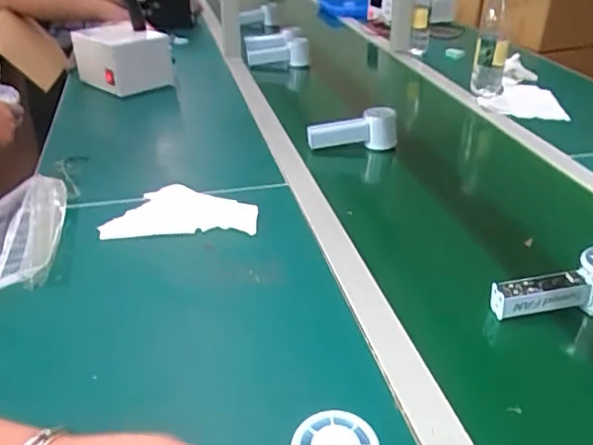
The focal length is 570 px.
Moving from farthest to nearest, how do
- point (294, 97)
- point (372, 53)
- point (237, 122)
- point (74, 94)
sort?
point (372, 53)
point (294, 97)
point (74, 94)
point (237, 122)

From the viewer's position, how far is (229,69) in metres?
1.292

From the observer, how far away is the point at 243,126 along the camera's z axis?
109.1cm

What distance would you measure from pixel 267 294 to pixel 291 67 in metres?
0.887

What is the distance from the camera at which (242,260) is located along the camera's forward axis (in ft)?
2.176

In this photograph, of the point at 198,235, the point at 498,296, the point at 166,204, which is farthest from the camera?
the point at 166,204

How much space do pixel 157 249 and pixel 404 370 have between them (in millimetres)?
335

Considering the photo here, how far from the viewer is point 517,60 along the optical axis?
130.0 cm

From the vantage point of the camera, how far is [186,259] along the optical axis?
2.216ft

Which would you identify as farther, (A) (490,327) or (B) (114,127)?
(B) (114,127)

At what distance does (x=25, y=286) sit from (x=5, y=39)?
789mm

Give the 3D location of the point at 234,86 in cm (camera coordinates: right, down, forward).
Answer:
(-12.9, -28.6, 121.0)

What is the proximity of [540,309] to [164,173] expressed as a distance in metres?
0.838

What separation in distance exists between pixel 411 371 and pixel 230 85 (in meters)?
0.856

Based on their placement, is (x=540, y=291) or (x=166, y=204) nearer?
(x=540, y=291)

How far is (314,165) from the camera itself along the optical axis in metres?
1.040

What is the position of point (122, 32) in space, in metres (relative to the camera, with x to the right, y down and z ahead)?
(-0.326, -0.357, 1.094)

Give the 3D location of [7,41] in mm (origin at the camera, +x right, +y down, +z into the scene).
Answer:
(-587, -369, 1204)

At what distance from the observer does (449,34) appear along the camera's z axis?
154.9 centimetres

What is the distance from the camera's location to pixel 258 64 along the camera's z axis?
1409 millimetres

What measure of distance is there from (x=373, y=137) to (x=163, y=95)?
1.458 ft

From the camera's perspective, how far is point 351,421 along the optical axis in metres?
0.386

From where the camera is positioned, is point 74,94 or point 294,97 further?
point 294,97
